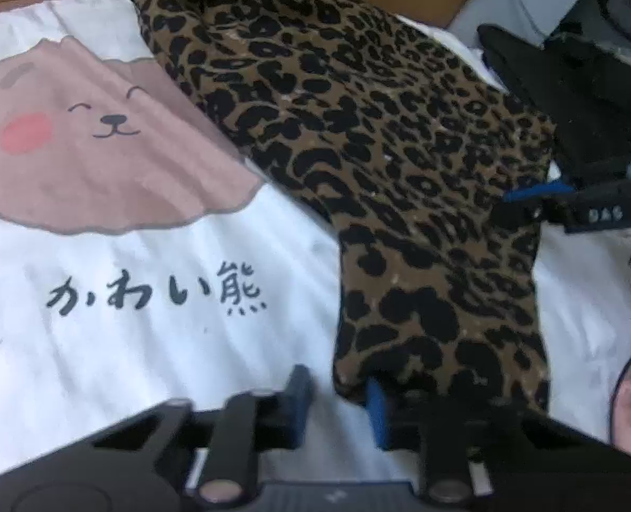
Let me know whether the white bear-print sheet at (92,250) is farther from the camera than 100 mm. Answer yes or no.
Yes
What's the range from the camera to the leopard-print garment at (382,165)? Answer in millimetres.
It's roughly 213 mm from the lens.
If I'm looking through this camera, how far away is pixel (217,259)? Answer in millimetres.
About 164 mm.
